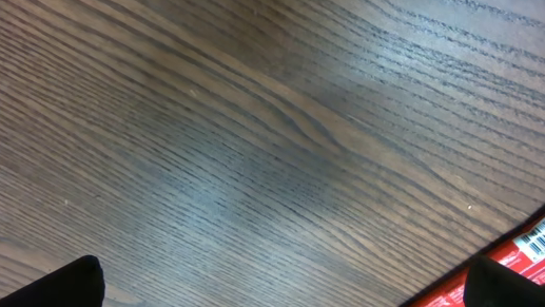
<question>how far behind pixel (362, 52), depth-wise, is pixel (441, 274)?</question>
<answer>Around 4 cm.</answer>
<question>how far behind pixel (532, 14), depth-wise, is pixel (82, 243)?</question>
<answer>Around 7 cm.</answer>
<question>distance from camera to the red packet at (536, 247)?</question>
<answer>Around 17 cm.</answer>
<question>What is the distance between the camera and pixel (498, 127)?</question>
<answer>Around 16 cm.</answer>
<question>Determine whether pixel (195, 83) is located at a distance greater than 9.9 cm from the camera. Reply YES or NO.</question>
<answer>YES.</answer>
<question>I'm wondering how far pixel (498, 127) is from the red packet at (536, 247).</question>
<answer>Around 7 cm.</answer>
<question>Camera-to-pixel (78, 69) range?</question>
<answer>Around 17 cm.</answer>
